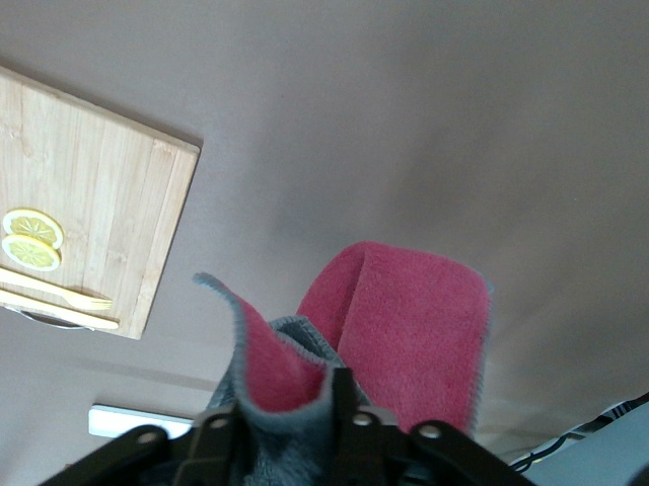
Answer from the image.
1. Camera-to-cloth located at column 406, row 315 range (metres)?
about 0.200 m
